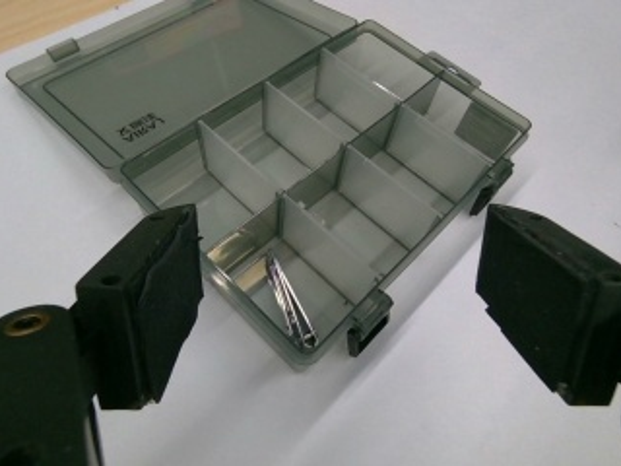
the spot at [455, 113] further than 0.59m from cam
no
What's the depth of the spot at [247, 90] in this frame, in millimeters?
The spot at [247, 90] sits about 237mm away.
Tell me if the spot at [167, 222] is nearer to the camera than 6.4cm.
no
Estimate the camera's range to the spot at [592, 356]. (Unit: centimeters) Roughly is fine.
The spot at [592, 356] sits about 7cm away.
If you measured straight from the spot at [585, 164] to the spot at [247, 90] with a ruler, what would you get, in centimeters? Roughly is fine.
It comes to 24cm.
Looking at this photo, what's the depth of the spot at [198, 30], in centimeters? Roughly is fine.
Roughly 32cm from the viewpoint.
